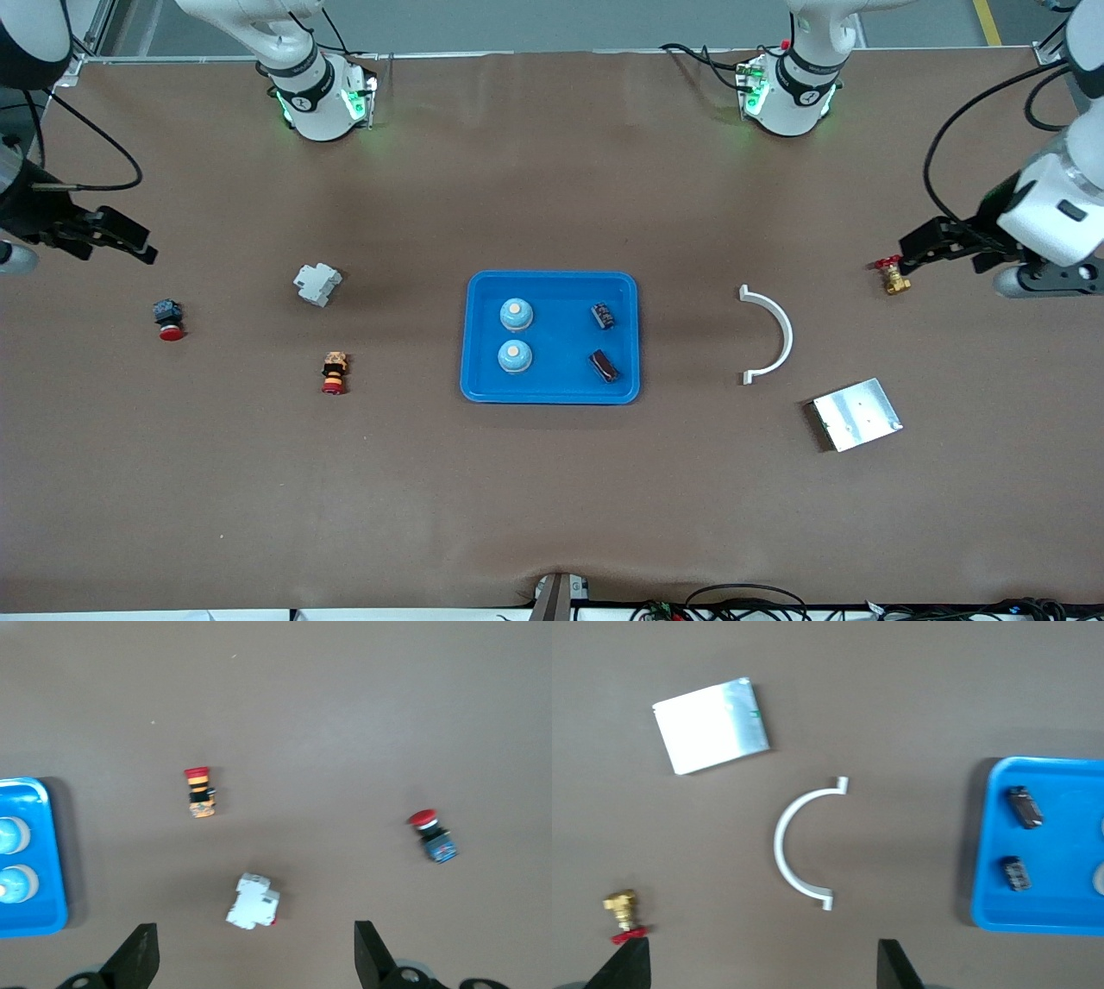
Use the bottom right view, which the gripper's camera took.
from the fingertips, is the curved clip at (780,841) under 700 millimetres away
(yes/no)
yes

